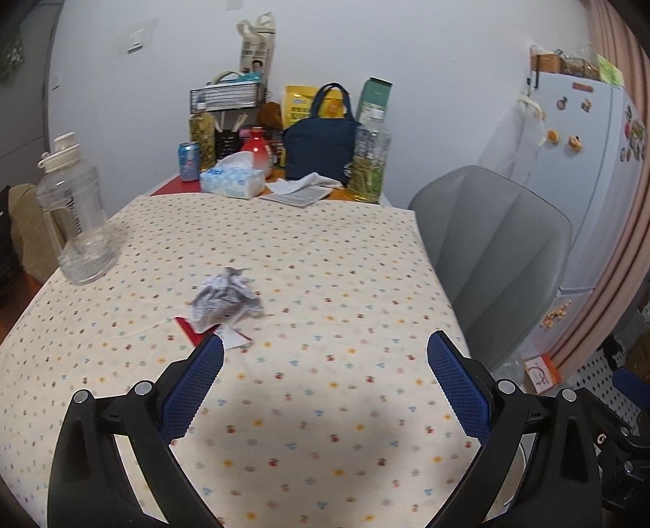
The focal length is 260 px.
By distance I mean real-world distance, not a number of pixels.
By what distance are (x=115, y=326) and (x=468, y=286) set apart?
0.74m

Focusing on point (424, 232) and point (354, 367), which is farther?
point (424, 232)

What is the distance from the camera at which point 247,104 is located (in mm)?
719

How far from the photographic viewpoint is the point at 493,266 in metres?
0.54

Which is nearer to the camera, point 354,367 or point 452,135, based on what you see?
point 354,367

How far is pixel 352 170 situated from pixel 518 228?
441mm

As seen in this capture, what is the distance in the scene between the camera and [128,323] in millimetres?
239

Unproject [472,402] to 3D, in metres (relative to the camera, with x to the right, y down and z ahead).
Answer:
(0.049, 0.046, 0.066)

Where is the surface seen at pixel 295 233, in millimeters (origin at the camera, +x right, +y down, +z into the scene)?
(-52, -55, 453)

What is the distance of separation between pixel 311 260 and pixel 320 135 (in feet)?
1.29

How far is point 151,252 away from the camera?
14.09 inches

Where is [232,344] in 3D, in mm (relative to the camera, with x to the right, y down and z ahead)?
(-95, 83, 244)

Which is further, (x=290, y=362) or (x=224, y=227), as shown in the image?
(x=224, y=227)

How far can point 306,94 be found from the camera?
0.68 meters

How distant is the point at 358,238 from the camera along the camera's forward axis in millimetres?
463

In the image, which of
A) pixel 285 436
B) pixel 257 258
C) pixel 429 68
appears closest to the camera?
pixel 285 436

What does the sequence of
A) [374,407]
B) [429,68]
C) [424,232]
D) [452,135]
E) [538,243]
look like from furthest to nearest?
[452,135] → [429,68] → [424,232] → [538,243] → [374,407]

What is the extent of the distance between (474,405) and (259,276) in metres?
0.31

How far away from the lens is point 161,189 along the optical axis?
1.965 ft

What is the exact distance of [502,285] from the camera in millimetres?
502

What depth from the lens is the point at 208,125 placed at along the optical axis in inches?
25.87

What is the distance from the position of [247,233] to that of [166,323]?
0.23m

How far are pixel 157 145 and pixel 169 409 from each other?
1.20 metres
